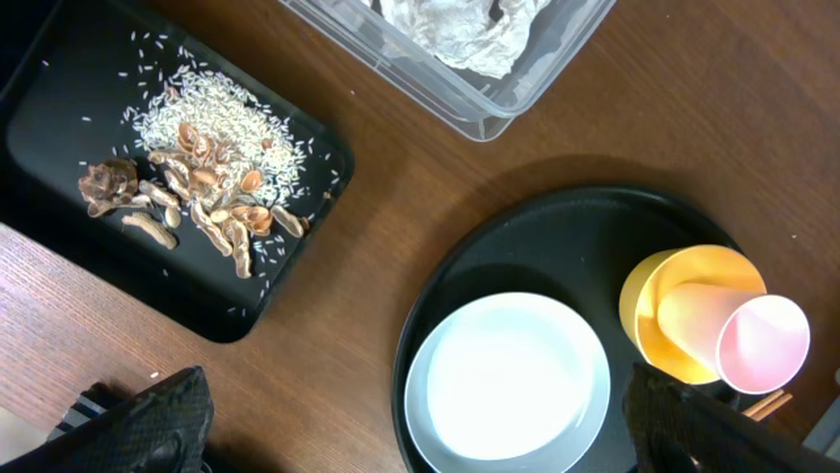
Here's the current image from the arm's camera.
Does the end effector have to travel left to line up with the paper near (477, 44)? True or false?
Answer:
False
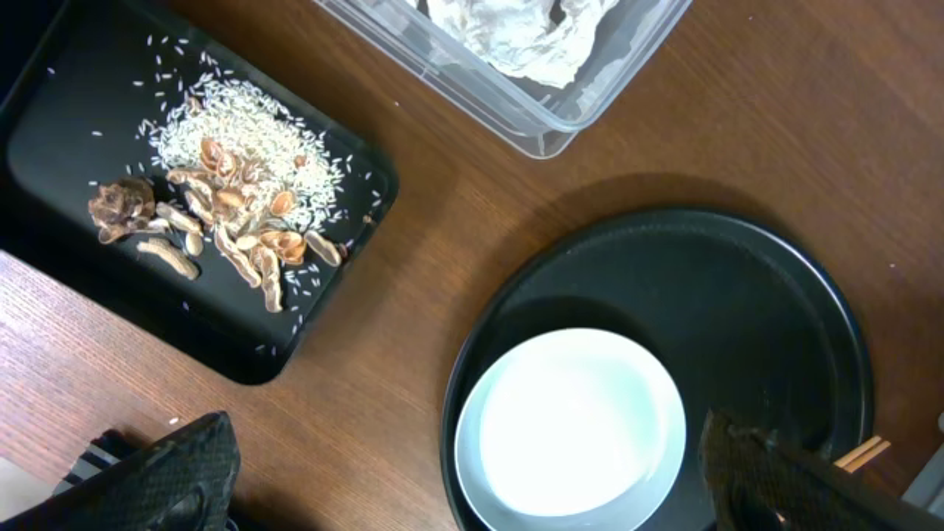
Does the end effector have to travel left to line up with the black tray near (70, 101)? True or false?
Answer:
True
